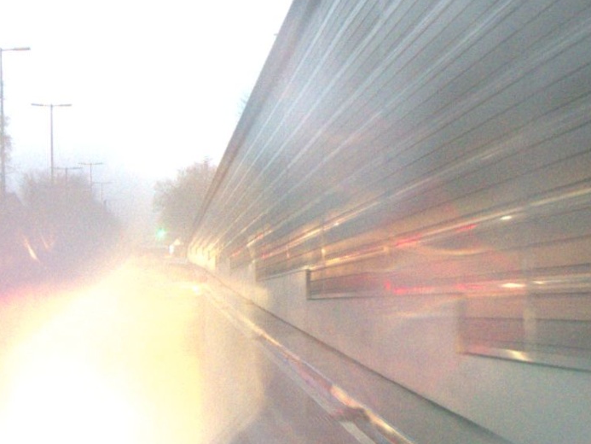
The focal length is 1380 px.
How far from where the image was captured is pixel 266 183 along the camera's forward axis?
33.8m

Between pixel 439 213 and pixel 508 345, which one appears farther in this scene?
pixel 439 213

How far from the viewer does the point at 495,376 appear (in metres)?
11.2

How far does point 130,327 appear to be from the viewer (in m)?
24.5

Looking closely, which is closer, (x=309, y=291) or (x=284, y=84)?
(x=309, y=291)

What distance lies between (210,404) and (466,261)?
12843 millimetres

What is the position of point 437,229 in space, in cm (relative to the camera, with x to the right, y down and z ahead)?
(138, 7, 1361)

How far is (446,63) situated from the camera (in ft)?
42.7

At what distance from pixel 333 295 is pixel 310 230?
9.46 ft

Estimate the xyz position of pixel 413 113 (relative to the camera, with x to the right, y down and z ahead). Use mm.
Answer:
(1223, -1079, 14634)

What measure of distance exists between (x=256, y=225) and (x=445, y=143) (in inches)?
949

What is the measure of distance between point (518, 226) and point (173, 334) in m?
14.6

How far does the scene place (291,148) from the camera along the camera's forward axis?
27.5 meters

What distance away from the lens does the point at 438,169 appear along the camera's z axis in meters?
13.4

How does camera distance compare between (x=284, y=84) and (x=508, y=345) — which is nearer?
(x=508, y=345)

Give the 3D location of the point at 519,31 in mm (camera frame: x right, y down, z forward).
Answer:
(1683, -1366, 10629)

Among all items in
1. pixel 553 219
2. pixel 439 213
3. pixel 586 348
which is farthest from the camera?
pixel 439 213

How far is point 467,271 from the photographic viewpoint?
12.2 meters

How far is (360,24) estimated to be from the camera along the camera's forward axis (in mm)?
18216

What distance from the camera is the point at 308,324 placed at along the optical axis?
24.6 metres

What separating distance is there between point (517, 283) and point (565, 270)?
991 mm

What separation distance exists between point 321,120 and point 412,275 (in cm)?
831

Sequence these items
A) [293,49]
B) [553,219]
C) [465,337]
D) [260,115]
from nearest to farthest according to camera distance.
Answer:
[553,219] → [465,337] → [293,49] → [260,115]
